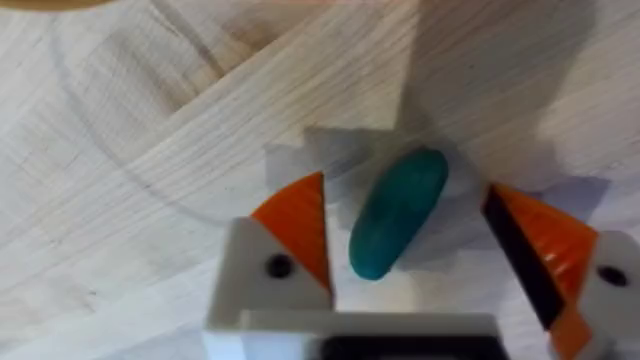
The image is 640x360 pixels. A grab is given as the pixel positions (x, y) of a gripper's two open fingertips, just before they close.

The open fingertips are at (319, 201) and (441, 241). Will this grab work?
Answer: Yes

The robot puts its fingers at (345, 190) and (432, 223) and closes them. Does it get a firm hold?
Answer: Yes

